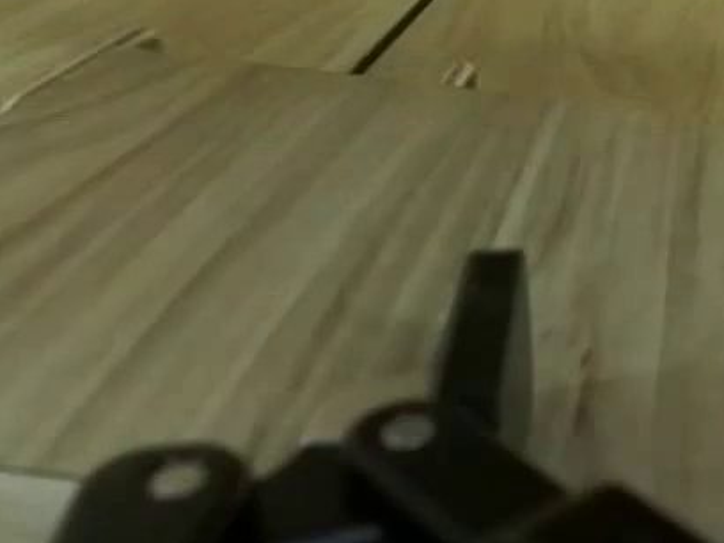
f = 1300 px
What's the distance from my viewpoint to the spot at (73, 15), in m? Roughly is fine. Reply in plain English. -> The estimated depth of the spot at (73, 15) from the camera is 0.57m.
Between the spot at (73, 15) and the spot at (94, 36), what's the distance, in m? Roughly is fine. Reply in plain English. -> Straight-line distance, the spot at (73, 15) to the spot at (94, 36): 0.03m.
Which is at less depth: the spot at (94, 36) or the spot at (446, 522)? Reply in plain English. -> The nearer to the camera, of the spot at (94, 36) and the spot at (446, 522), is the spot at (446, 522).
